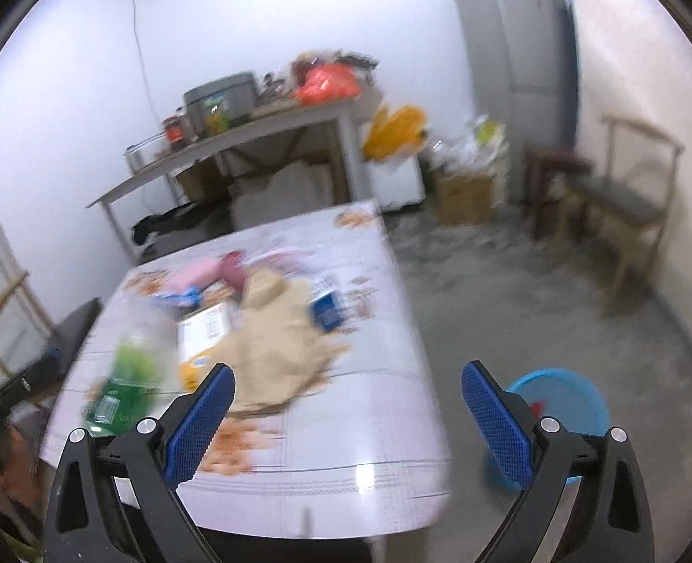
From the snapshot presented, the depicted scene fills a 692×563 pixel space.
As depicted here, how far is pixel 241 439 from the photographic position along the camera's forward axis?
228mm

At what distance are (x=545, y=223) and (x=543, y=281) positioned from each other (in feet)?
1.830

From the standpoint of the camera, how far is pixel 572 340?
2.297 ft

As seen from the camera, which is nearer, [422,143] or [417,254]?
[417,254]

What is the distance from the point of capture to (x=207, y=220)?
3.796 ft

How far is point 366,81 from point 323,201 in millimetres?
953

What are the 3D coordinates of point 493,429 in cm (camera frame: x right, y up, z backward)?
(4.7, -4.7, -7.2)

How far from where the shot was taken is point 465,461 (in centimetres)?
52.9

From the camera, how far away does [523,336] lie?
771 mm

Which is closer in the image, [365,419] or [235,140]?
[365,419]

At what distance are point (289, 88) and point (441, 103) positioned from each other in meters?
1.397

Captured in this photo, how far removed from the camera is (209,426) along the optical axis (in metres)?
0.077

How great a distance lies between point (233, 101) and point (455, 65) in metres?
1.721

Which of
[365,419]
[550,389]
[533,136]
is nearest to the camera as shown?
[365,419]

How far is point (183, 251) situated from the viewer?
637mm

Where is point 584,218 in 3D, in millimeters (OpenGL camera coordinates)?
(1296, 353, -1102)

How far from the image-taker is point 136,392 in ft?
0.777

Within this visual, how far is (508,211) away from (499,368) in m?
1.107

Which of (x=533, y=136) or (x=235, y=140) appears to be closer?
(x=235, y=140)

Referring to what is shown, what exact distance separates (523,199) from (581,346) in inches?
39.33

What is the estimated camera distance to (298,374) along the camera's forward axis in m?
0.262

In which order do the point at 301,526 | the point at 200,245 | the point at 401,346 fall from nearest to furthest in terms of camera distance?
the point at 301,526 → the point at 401,346 → the point at 200,245

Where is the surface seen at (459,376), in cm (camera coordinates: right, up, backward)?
(32.1, -26.7, -72.4)
